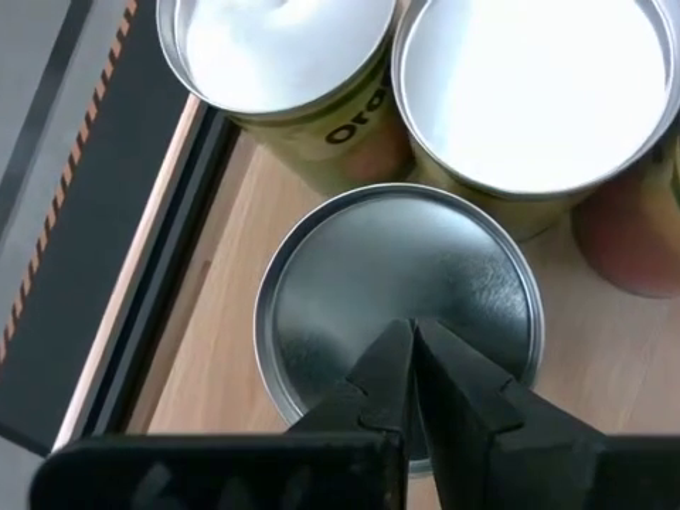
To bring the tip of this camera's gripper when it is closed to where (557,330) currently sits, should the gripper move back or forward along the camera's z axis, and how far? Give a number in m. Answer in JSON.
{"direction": "forward", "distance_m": 0.074}

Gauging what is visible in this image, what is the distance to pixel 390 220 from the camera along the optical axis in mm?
113

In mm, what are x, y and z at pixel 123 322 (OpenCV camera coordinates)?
(-117, 37, 256)

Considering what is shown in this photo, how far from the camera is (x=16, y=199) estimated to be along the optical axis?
135.8 centimetres

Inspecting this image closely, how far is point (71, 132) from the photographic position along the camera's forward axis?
52.47 inches

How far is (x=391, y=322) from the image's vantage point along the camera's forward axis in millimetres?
103

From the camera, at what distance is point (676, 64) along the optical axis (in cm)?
9.4

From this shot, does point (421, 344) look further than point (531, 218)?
No

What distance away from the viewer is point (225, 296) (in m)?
0.217

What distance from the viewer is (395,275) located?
111 mm

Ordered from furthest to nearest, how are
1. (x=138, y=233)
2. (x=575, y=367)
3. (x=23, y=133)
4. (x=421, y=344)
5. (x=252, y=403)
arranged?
(x=23, y=133)
(x=138, y=233)
(x=252, y=403)
(x=575, y=367)
(x=421, y=344)

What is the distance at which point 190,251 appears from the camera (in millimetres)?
256

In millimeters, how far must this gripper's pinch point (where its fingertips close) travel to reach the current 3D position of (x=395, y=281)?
15

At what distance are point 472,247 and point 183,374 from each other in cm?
16.4

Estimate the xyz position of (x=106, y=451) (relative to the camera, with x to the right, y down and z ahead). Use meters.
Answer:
(-0.018, 0.015, 0.036)

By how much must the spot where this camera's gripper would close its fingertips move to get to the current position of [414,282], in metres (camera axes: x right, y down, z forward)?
(0.000, -0.014, 0.001)

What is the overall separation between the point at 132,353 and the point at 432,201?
0.676ft

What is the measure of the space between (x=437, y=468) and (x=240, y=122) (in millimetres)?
97

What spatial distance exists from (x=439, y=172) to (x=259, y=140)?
0.059 metres

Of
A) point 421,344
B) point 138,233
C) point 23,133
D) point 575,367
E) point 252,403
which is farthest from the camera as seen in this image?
point 23,133

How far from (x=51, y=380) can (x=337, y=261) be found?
138.0 cm

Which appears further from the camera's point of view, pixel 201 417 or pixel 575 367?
pixel 201 417

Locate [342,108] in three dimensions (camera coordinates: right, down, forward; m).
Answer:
(0.001, -0.039, 0.121)

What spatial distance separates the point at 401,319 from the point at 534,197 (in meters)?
0.041

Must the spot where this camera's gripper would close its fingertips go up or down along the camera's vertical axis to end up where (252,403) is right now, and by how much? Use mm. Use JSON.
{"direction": "down", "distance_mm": 47}

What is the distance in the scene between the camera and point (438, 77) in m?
0.109

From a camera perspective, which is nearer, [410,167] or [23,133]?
[410,167]
